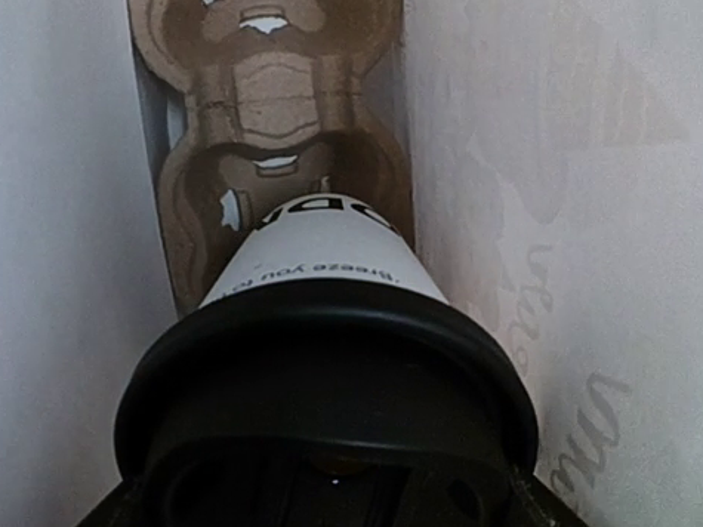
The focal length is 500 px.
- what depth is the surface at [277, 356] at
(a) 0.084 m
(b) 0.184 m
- (a) 0.084 m
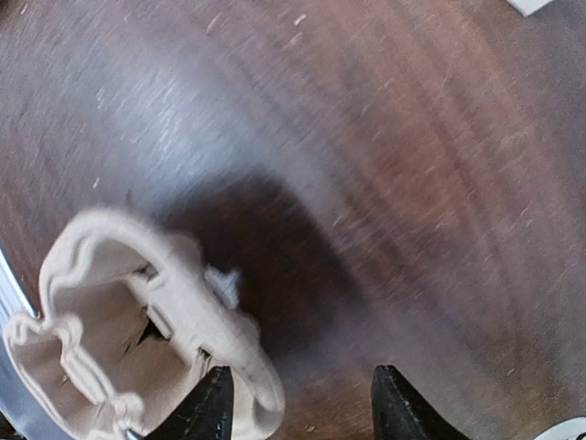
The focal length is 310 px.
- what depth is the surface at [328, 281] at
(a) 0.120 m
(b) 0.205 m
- (a) 0.120 m
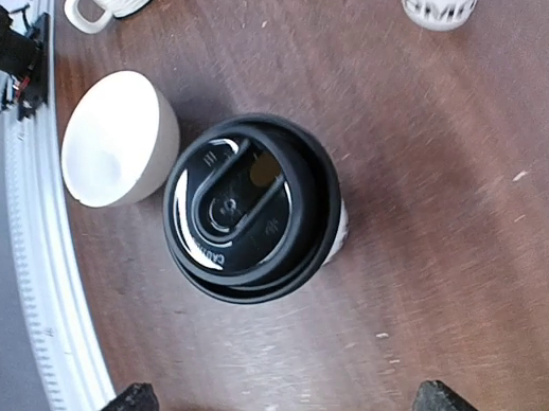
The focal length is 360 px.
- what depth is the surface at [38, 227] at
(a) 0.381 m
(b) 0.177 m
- (a) 0.381 m
